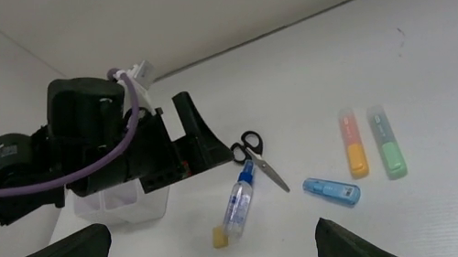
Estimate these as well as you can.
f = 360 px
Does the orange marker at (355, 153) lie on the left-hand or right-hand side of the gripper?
right
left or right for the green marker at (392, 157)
right
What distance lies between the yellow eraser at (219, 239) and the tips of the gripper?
about 0.440 metres
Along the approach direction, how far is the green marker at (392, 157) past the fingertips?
about 0.243 metres
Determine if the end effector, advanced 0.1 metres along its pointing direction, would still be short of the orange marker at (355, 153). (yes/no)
yes
